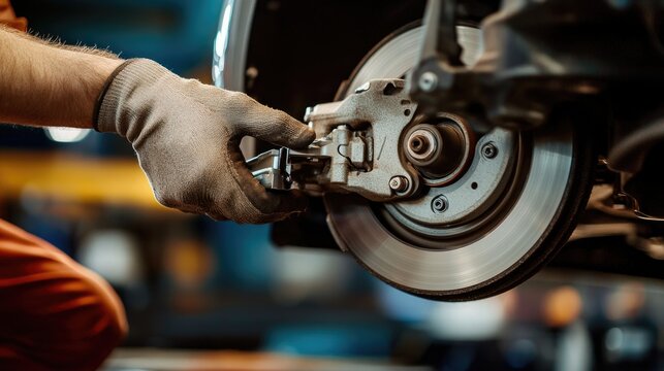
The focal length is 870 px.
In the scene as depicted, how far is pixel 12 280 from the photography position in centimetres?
134

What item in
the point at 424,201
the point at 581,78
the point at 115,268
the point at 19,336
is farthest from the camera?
the point at 115,268

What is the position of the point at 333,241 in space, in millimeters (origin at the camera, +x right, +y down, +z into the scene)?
(2, 86, 1321)

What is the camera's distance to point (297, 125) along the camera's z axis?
103 centimetres

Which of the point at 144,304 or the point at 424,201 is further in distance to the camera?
the point at 144,304

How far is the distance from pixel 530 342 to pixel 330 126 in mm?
4318

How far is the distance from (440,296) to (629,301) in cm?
407

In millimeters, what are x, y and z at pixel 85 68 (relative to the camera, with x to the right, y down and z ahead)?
(-306, -146, 1074)

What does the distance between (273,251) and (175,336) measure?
4.68ft

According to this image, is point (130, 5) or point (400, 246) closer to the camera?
point (400, 246)

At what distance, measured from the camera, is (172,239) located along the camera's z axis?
5.98m

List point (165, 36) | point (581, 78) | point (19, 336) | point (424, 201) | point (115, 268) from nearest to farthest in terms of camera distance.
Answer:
1. point (581, 78)
2. point (424, 201)
3. point (19, 336)
4. point (165, 36)
5. point (115, 268)

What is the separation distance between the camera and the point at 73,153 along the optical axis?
5715 mm

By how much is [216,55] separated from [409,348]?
162 inches

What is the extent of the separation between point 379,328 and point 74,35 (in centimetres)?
250

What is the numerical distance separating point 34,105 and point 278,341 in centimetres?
415

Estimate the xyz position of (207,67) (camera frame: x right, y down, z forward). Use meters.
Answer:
(-0.67, -0.63, 4.63)

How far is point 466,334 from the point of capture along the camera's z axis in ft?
16.8

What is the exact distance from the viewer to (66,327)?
1.41 m

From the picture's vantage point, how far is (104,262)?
18.0 feet

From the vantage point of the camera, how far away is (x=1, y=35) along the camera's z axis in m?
1.02

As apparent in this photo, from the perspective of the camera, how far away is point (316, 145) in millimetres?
1027

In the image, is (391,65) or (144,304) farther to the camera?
(144,304)
